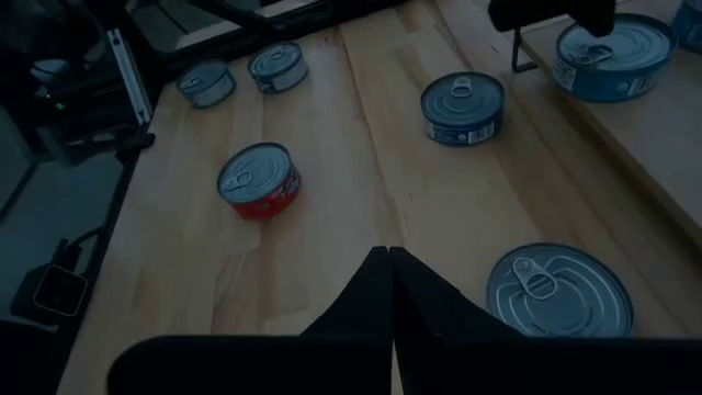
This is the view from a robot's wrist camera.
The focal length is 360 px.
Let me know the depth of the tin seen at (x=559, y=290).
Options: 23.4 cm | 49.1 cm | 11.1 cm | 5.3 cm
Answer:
23.4 cm
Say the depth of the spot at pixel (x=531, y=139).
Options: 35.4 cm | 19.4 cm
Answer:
35.4 cm
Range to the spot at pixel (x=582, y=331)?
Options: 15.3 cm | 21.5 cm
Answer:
21.5 cm
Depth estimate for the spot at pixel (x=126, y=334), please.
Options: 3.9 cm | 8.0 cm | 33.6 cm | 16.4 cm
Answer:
33.6 cm
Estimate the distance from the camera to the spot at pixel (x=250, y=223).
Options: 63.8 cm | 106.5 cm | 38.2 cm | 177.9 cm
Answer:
38.2 cm
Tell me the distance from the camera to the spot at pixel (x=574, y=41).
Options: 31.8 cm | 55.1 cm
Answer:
31.8 cm
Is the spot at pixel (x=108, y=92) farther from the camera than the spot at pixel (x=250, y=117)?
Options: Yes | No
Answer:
Yes
